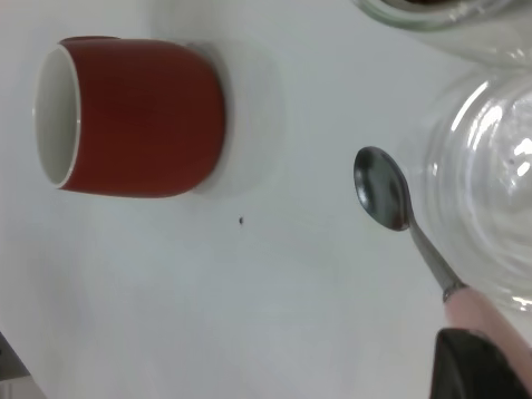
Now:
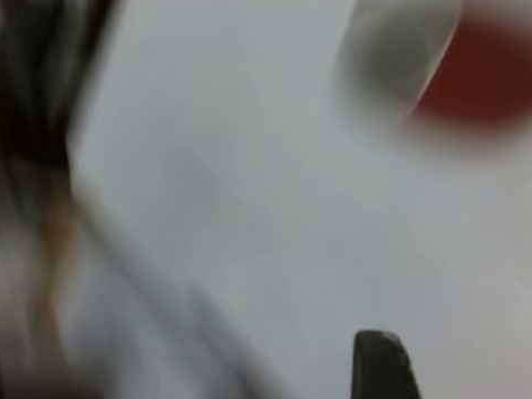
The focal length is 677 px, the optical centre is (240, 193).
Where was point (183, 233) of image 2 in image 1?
[54, 338]
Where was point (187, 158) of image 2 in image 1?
[46, 266]
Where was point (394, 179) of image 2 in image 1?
[162, 246]
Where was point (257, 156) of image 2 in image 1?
[84, 250]
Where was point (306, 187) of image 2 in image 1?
[116, 270]
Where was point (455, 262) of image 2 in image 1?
[209, 310]
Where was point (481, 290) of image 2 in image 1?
[228, 331]
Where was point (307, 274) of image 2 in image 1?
[131, 352]
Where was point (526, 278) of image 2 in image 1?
[249, 311]
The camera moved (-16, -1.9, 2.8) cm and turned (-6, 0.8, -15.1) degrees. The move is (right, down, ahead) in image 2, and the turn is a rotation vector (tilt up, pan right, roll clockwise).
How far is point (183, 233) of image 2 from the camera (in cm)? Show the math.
Match in image 1: (54, 338)
Lens distortion: small
Without the rotation = (54, 338) rotated by (6, -0.8, 15.1) degrees = (24, 213)
Shift in x = 24 - 183 = -159 px
Pixels from centre = 24 - 240 = -216 px
Depth = (focal length * move right - pixels from centre * move ahead) / shift = (677 * (-16) - (-216) * 2.8) / (-159) = (-10832 - (-604.8)) / (-159) = -10227.2 / (-159) = 64.3 cm
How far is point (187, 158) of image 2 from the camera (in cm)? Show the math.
Match in image 1: (46, 266)
Lens distortion: small
Without the rotation = (46, 266) rotated by (6, -0.8, 15.1) degrees = (33, 141)
Shift in x = 33 - 187 = -154 px
Pixels from centre = 33 - 240 = -207 px
Depth = (focal length * move right - pixels from centre * move ahead) / shift = (677 * (-16) - (-207) * 2.8) / (-154) = (-10832 - (-579.6)) / (-154) = -10252.4 / (-154) = 66.6 cm
